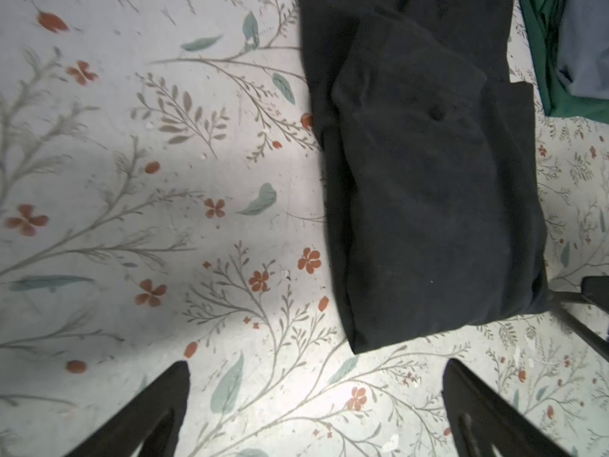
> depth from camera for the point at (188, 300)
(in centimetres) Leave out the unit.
14.8
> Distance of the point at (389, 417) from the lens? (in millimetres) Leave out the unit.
187
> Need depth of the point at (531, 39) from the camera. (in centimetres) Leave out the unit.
30.8
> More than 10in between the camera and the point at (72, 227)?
no
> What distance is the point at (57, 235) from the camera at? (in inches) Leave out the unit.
5.2
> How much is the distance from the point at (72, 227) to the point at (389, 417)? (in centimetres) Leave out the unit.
22.8
